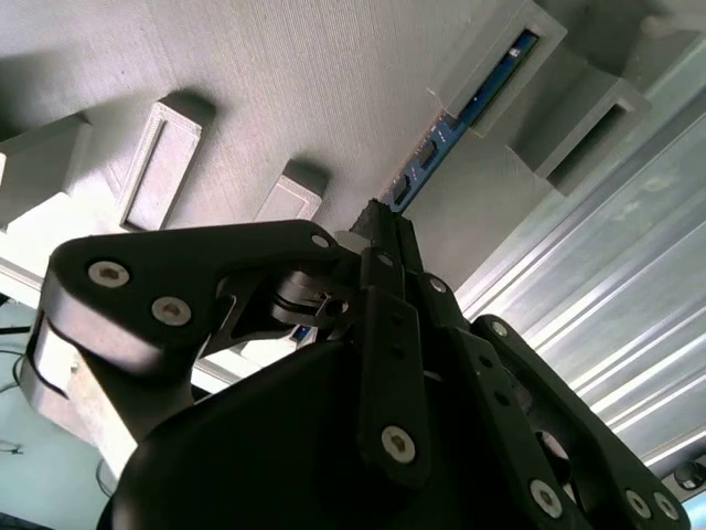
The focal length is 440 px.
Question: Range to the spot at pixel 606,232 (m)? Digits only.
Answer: 0.180

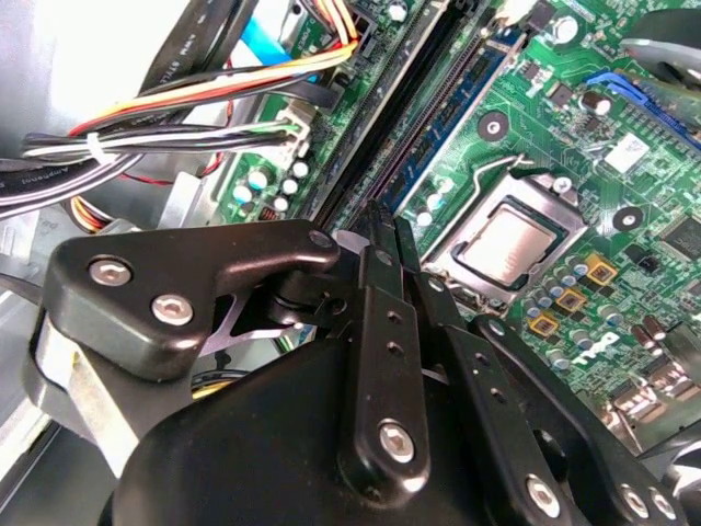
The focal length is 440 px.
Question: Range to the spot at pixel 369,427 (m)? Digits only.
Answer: 0.065

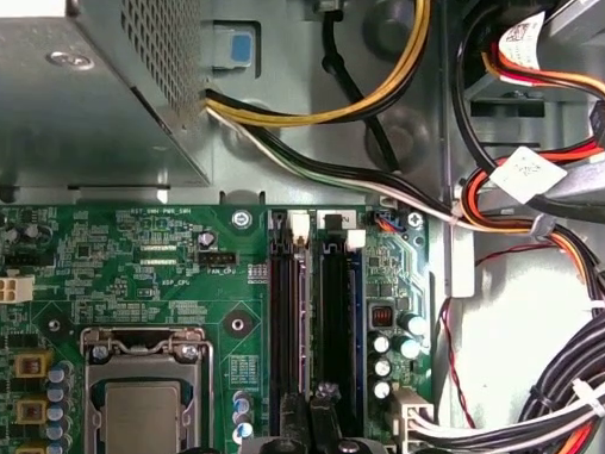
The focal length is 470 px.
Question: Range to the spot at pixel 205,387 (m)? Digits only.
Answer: 0.189

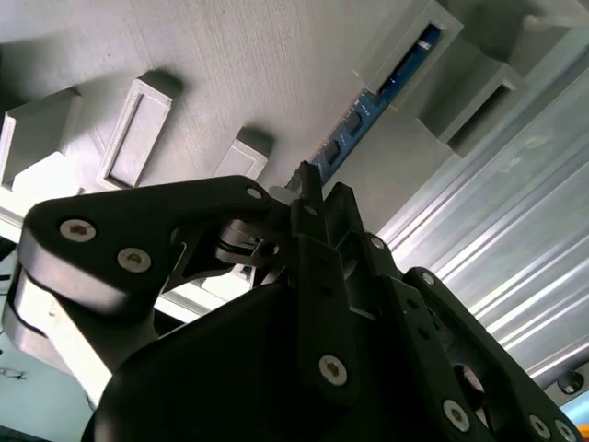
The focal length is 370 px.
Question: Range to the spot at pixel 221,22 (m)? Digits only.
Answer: 0.146

